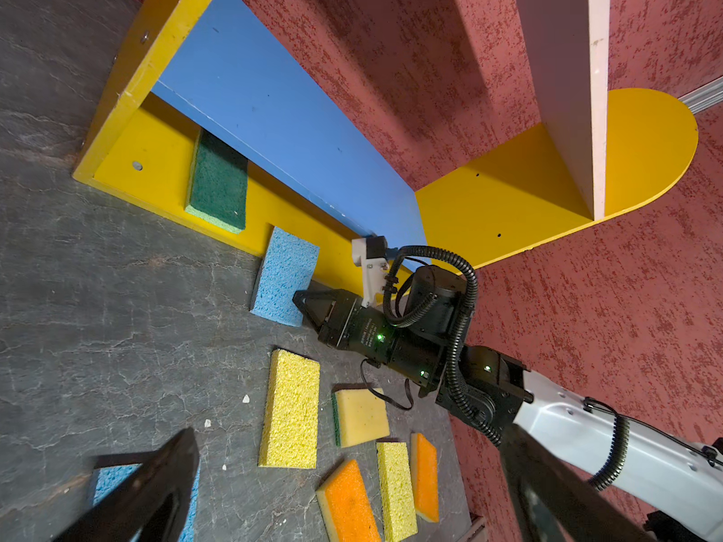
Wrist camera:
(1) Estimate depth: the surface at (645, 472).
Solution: 28.4 cm
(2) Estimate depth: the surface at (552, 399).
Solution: 31.1 cm
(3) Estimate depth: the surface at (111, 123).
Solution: 22.8 cm
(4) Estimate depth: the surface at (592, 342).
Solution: 71.0 cm
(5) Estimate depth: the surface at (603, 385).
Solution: 68.0 cm
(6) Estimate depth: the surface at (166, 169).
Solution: 33.5 cm
